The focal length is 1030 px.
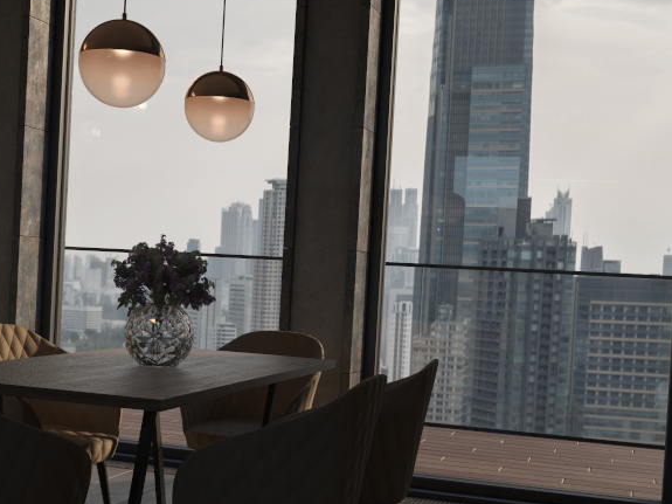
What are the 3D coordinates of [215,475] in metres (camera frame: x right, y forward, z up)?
(-0.29, 2.42, -0.53)

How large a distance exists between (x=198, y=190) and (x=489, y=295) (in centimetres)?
167

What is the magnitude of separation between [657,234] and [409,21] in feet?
5.31

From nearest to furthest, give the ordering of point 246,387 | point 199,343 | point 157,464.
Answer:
1. point 246,387
2. point 157,464
3. point 199,343

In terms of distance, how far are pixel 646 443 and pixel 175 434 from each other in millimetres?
2448

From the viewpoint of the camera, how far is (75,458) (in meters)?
2.27

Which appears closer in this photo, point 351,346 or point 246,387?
point 246,387

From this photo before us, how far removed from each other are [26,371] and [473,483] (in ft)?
9.49

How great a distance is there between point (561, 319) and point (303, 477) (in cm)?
290

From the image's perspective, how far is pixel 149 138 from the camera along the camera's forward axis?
5717mm

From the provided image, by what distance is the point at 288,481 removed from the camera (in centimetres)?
242

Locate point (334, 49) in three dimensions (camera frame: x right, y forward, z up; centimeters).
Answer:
(-1, 515, 99)

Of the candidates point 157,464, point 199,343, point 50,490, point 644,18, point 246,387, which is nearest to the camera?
point 50,490

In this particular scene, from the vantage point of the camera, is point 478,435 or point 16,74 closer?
point 478,435

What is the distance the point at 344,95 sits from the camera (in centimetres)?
513

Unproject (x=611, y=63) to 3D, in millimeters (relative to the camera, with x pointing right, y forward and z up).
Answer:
(1310, 5046, 893)

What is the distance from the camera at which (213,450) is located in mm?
2407

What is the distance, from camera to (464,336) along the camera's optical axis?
5189 millimetres

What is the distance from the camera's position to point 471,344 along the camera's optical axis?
5178mm

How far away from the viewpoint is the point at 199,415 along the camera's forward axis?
4.07 m

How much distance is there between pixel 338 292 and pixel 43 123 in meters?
2.02

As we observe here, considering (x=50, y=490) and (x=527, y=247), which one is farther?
(x=527, y=247)

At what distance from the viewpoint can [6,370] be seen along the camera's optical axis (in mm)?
2802
